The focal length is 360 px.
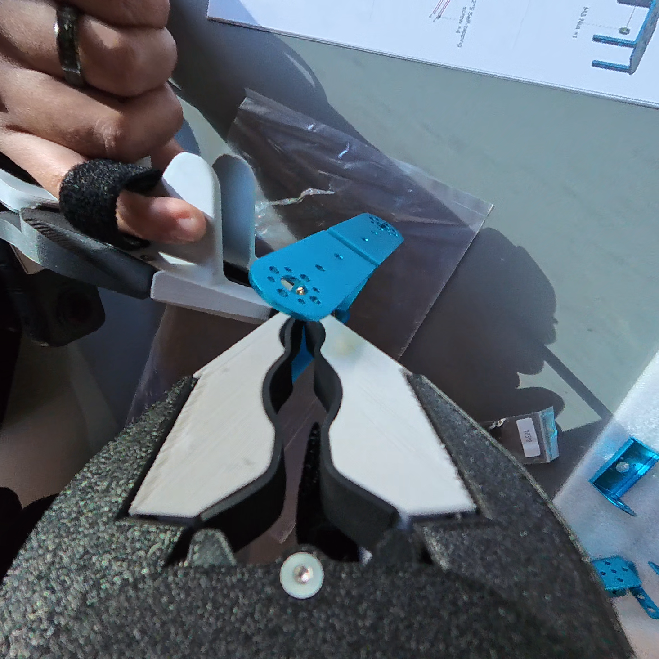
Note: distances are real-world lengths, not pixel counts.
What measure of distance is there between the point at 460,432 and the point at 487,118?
224 millimetres

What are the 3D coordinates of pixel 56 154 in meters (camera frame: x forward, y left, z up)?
(0.136, 0.105, 0.067)

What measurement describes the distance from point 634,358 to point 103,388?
1.315 feet

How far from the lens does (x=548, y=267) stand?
24.7cm

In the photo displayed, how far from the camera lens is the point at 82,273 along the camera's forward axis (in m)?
0.143

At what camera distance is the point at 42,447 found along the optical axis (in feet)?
1.044

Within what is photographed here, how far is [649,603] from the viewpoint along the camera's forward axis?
0.265m

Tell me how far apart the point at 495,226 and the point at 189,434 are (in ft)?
0.772

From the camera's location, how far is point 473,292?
0.255 m

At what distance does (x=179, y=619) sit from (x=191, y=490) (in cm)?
2.2

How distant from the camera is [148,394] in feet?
0.971

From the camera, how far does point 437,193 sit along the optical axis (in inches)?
9.58

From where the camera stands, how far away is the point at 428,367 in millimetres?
269

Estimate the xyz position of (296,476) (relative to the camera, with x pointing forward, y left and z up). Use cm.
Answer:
(29.9, 2.9, -12.4)

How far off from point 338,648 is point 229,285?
13.3cm

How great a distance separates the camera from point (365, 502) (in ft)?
0.216

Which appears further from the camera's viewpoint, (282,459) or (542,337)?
(542,337)

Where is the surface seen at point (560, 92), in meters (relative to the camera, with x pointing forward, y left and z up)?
(0.226, -0.133, 0.137)

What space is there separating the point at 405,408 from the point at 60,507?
0.071 metres
